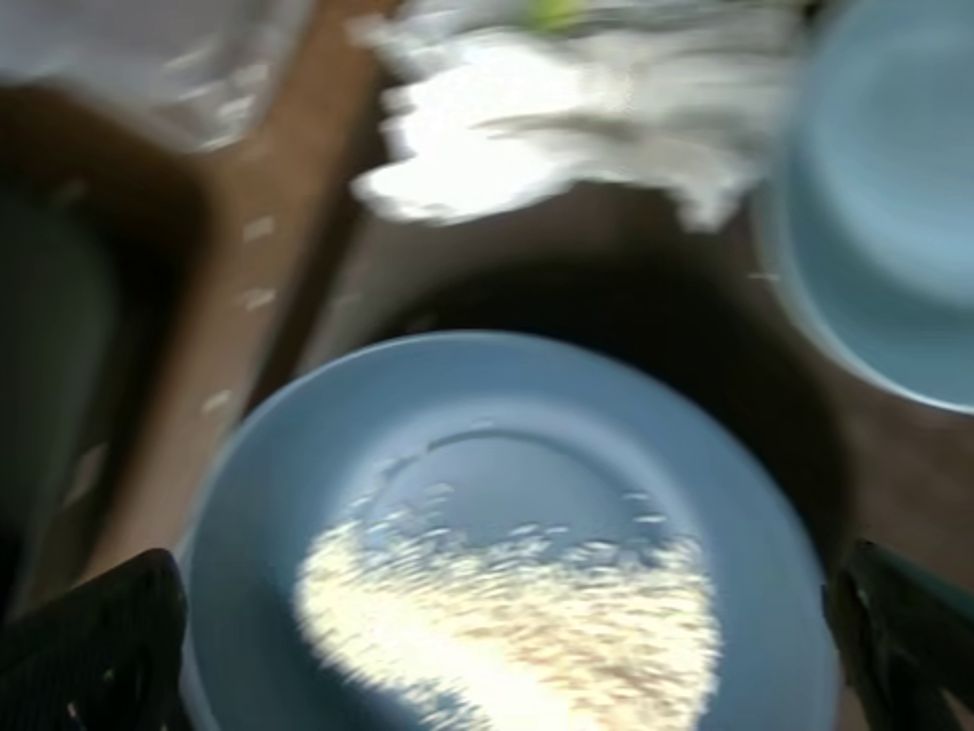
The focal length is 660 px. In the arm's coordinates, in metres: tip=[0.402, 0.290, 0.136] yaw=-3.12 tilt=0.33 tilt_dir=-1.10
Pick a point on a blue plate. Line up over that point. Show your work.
Blue plate: at (510, 417)
Going straight down, the gripper lands at: (558, 411)
Error right in the image ≈ -0.018 m
Error up in the image ≈ -0.004 m
Image right, in the arm's axes = (cos(yaw), sin(yaw)) = (cos(-3.12), sin(-3.12)) = (-1.000, -0.022)
Image up, in the arm's axes = (-sin(yaw), cos(yaw)) = (0.022, -1.000)
Move = error right · image right + error up · image up = -0.018 · (-1.000, -0.022) + (-0.004) · (0.022, -1.000) = (0.018, 0.004) m
Goal = tip + move = (0.402, 0.290) + (0.018, 0.004) = (0.420, 0.294) m
Distance to move = √(0.018² + 0.004²) = 0.018 m
Already lined up (within 0.02 m)? 0.018 < 0.02, so yes
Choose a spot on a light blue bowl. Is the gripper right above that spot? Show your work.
Light blue bowl: at (956, 206)
Going straight down, the gripper lands at: (558, 411)
Error right in the image ≈ 0.124 m
Error up in the image ≈ 0.069 m
Image right, in the arm's axes = (cos(yaw), sin(yaw)) = (cos(-3.12), sin(-3.12)) = (-1.000, -0.022)
Image up, in the arm's axes = (-sin(yaw), cos(yaw)) = (0.022, -1.000)
Move = error right · image right + error up · image up = 0.124 · (-1.000, -0.022) + 0.069 · (0.022, -1.000) = (-0.122, -0.072) m
Goal = tip + move = (0.402, 0.290) + (-0.122, -0.072) = (0.280, 0.218) m
Distance to move = √((-0.122)² + (-0.072)²) = 0.142 m
Lined up (within 0.02 m)? 0.142 ≥ 0.02, so no
